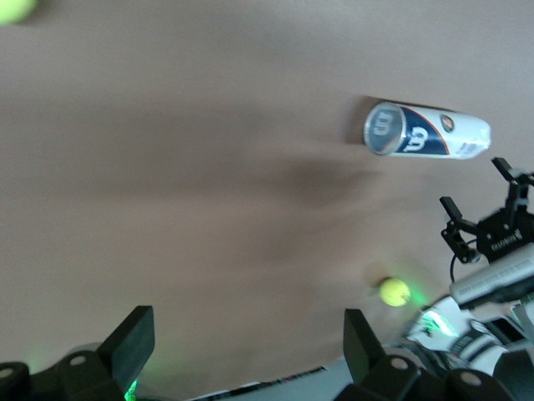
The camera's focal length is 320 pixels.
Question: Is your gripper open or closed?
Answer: Open

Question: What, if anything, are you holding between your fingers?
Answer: Nothing

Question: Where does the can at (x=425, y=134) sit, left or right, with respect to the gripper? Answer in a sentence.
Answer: For the can at (x=425, y=134), it's right.

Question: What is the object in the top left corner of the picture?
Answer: A yellow-green ball, partly out of view

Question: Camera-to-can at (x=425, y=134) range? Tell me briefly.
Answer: Somewhere near 46cm.

